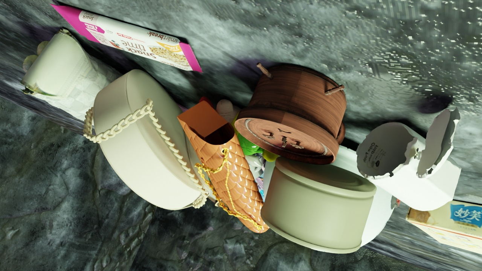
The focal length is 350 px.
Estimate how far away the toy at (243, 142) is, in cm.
55.1
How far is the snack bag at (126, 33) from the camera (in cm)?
44.7
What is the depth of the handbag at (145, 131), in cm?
54.1
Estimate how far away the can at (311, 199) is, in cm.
42.9
